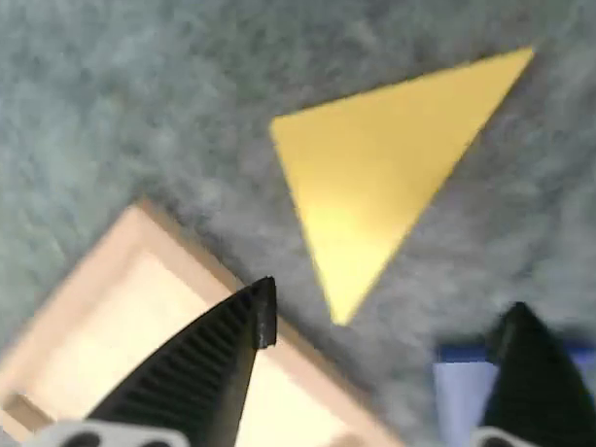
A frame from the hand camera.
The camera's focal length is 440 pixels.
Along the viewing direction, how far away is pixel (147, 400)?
Around 8.3cm.
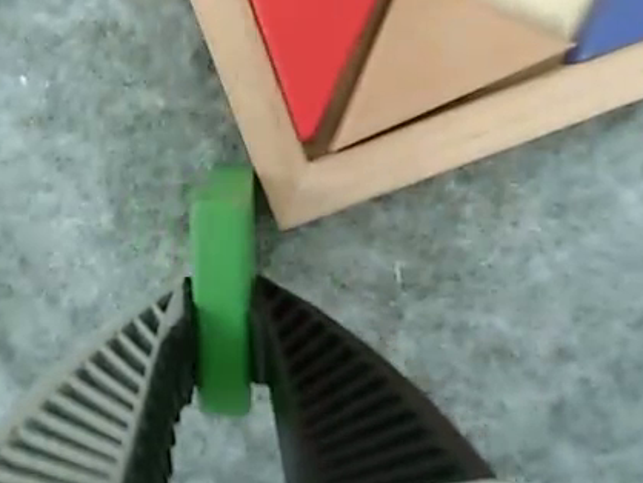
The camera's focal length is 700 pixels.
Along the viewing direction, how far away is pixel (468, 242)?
Around 14.4cm.
